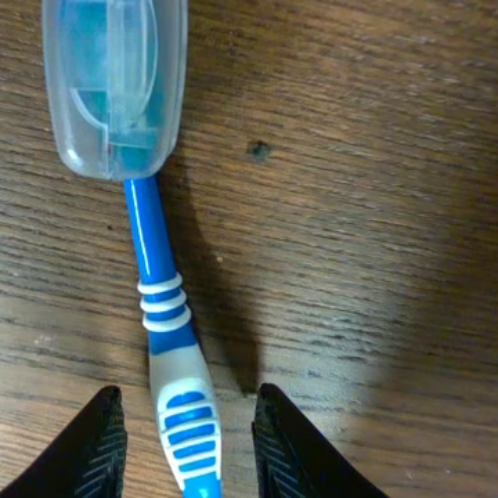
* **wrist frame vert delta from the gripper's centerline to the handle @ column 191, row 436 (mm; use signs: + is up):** -3
